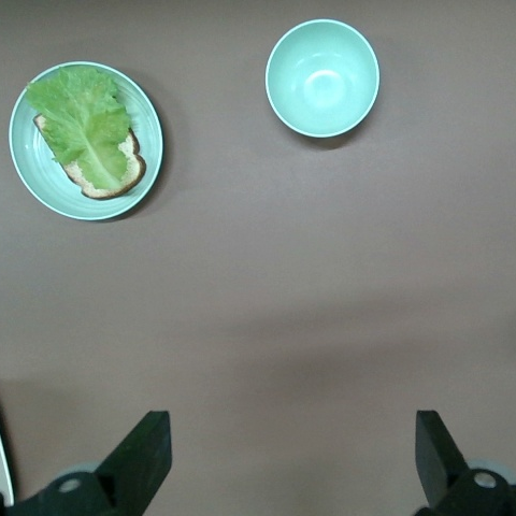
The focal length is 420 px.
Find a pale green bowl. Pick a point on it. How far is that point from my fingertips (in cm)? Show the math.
Where the fingertips would meet: pixel (294, 420), depth: about 16.4 cm
Pale green bowl: pixel (323, 69), depth: about 52.0 cm
Ahead = object depth - fingertip depth = 52.0 - 16.4 = 35.6 cm
Right of the fingertips: about 1.4 cm
Down from the fingertips: about -30.5 cm
Total distance = sqrt(ahead^2 + right^2 + down^2) = sqrt(35.6^2 + 1.4^2 + (-30.5)^2) = 46.9 cm
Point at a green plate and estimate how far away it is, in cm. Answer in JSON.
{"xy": [43, 176], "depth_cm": 54.5}
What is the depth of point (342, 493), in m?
0.600
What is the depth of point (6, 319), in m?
0.581
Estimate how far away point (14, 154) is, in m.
0.530
